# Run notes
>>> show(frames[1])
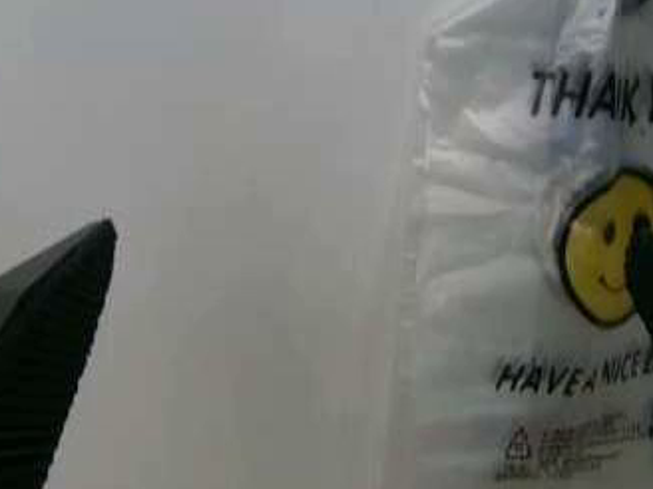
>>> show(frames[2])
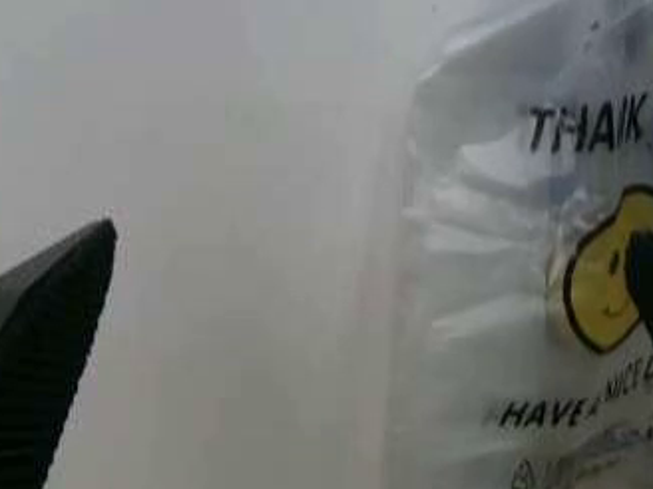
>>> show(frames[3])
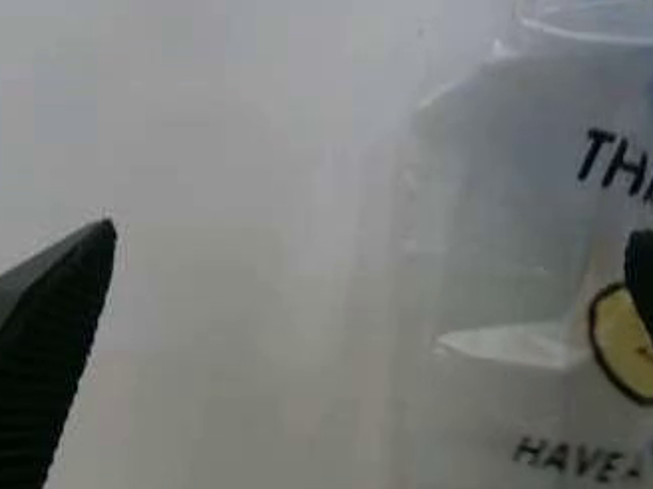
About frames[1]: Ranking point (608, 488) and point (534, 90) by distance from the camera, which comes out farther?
point (608, 488)
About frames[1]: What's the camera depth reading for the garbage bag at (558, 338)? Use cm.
around 45.2 cm
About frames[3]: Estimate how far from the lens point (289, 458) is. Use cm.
around 49.7 cm
